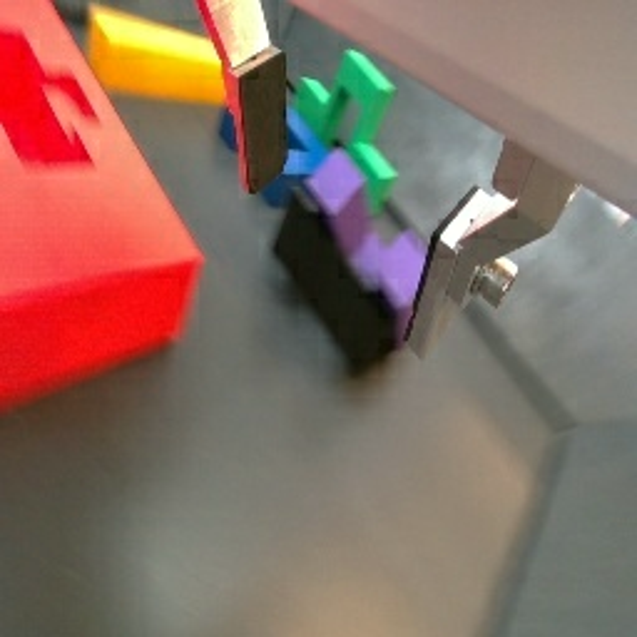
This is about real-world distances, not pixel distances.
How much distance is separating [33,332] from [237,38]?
124 mm

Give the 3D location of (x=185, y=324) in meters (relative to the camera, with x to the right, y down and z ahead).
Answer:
(-0.081, 0.002, 0.252)

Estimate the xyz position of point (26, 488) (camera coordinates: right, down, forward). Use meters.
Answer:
(-0.121, 0.053, 0.163)

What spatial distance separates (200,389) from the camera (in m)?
0.231

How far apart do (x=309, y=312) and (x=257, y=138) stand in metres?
0.181

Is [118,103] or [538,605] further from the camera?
[118,103]

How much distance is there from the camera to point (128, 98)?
36.8cm

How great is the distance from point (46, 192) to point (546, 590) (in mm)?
336

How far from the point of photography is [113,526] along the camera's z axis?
0.171m

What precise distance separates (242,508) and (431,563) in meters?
0.124

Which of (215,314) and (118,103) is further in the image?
(118,103)

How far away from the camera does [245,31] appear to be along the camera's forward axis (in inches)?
5.24

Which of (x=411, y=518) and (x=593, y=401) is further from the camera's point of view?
(x=593, y=401)

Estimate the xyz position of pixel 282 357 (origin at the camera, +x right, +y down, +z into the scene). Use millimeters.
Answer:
(-20, 19, 279)

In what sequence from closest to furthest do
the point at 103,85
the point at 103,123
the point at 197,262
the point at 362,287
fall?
1. the point at 197,262
2. the point at 103,123
3. the point at 362,287
4. the point at 103,85

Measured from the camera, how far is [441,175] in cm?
51.3

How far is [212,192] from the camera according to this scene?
34.9 cm

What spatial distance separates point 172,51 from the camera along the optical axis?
1.247ft

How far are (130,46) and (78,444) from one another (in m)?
0.288

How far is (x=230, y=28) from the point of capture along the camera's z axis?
129 millimetres

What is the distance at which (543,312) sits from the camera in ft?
1.484

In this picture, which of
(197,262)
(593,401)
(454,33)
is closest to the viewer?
(454,33)

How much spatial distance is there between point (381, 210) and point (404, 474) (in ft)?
1.006
